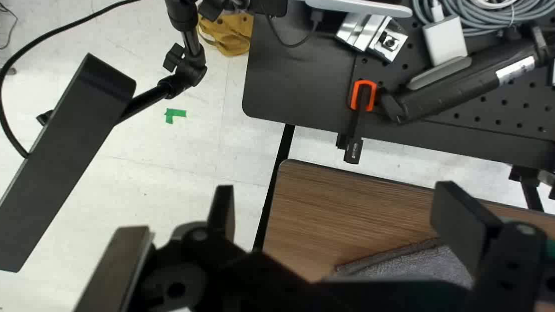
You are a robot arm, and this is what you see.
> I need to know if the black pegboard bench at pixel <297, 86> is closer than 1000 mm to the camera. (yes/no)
Yes
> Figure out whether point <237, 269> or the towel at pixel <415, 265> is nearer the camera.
It looks like point <237, 269> is nearer.
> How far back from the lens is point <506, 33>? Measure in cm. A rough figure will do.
Depth: 47 cm.
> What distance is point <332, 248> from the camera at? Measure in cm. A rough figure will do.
57 cm.
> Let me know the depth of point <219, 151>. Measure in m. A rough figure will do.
Point <219, 151> sits about 1.39 m away.
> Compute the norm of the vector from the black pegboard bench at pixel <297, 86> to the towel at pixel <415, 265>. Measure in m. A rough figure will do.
Around 0.32 m.
